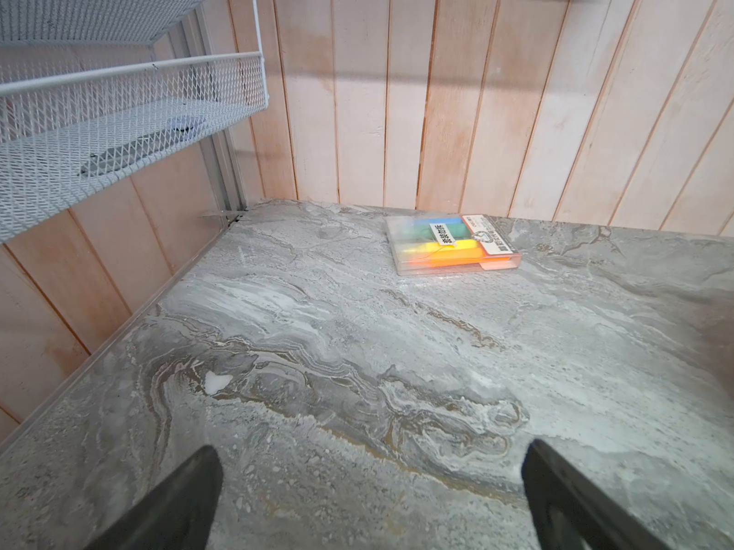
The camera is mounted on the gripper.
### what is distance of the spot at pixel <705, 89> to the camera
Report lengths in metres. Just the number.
0.342

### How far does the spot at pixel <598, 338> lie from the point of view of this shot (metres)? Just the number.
0.261

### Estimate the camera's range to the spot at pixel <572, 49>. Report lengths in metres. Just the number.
0.347

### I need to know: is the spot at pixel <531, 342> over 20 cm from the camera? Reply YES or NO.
YES

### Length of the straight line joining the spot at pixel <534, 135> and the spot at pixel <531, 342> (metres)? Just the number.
0.268

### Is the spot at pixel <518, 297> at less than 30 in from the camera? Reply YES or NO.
YES

